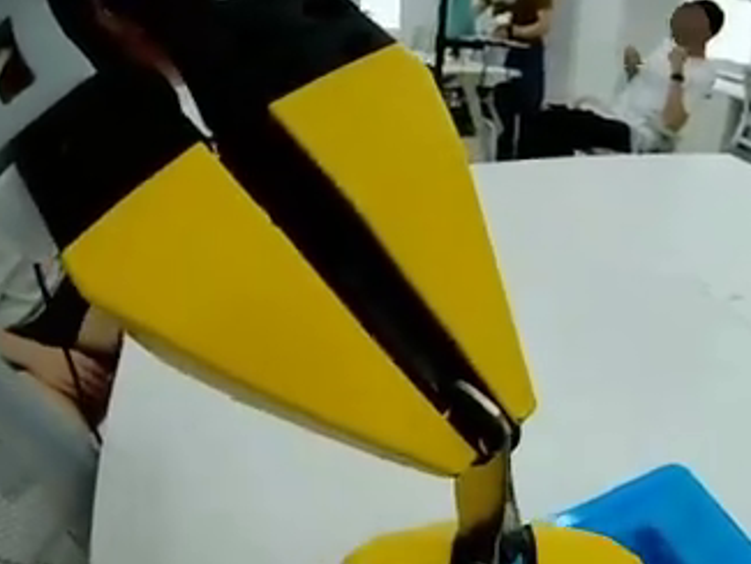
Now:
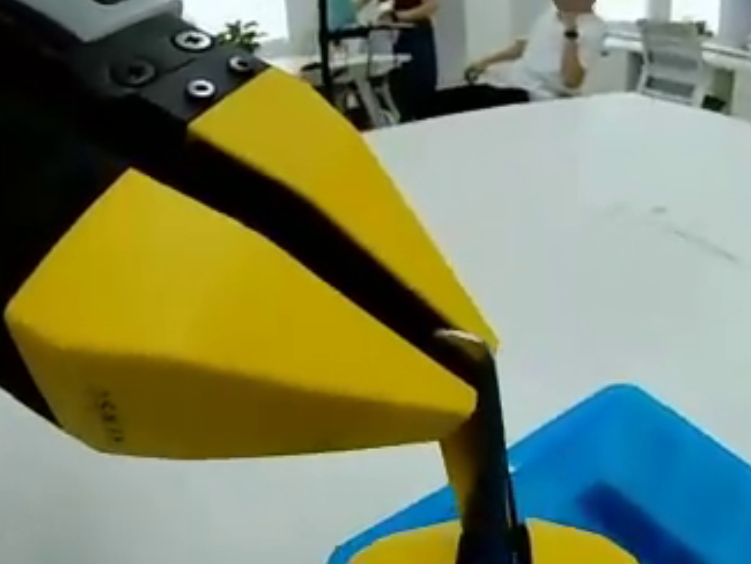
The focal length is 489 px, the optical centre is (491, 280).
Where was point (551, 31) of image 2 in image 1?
[660, 67]
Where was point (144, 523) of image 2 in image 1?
[286, 510]
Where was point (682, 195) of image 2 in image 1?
out of view
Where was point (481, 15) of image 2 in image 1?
[592, 37]
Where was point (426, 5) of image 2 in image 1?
[540, 24]
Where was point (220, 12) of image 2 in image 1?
out of view
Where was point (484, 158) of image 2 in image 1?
[588, 216]
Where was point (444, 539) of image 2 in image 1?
on the gripper
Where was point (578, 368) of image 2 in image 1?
[645, 438]
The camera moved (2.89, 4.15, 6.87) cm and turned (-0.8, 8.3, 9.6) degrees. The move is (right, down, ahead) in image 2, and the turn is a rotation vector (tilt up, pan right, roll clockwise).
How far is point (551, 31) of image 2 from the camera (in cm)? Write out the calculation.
Match in image 1: (660, 67)
Lens distortion: too large to triangulate
Depth by eye: about 194.5 cm
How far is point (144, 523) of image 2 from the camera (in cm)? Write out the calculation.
Match in image 1: (286, 510)
Lens distortion: too large to triangulate
Depth by eye: about 16.2 cm
